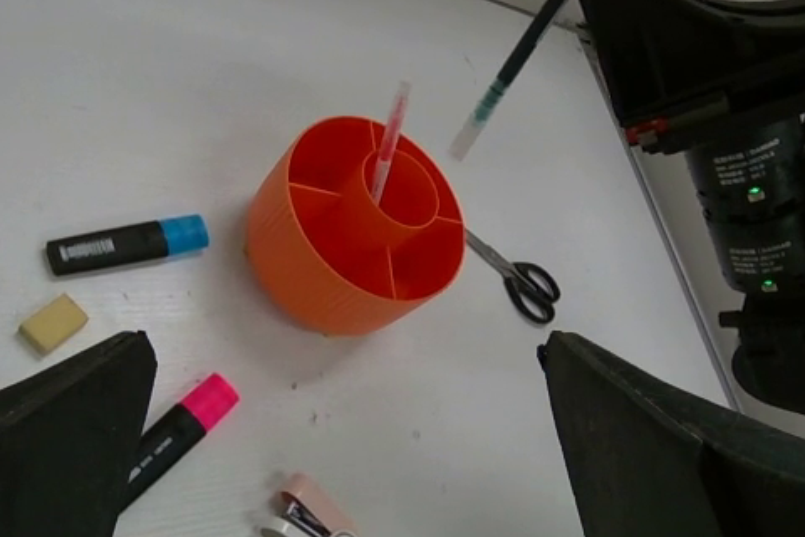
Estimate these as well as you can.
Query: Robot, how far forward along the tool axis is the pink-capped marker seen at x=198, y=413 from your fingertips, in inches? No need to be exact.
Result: Around 4 inches to go.
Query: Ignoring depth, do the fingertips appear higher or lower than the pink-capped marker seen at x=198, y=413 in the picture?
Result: In the picture, the fingertips appear higher than the pink-capped marker seen at x=198, y=413.
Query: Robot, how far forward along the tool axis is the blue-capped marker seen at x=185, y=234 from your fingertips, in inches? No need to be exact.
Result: Around 9 inches to go.
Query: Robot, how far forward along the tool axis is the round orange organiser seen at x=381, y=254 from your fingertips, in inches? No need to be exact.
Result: Around 8 inches to go.
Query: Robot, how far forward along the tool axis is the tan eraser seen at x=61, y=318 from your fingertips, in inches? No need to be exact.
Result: Around 6 inches to go.
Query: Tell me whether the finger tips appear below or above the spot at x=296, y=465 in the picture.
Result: In the picture, the finger tips are above the spot at x=296, y=465.
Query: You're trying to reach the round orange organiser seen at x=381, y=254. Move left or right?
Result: Right for the round orange organiser seen at x=381, y=254.
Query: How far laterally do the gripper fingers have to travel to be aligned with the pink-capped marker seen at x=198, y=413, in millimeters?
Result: From here, 103 millimeters left.
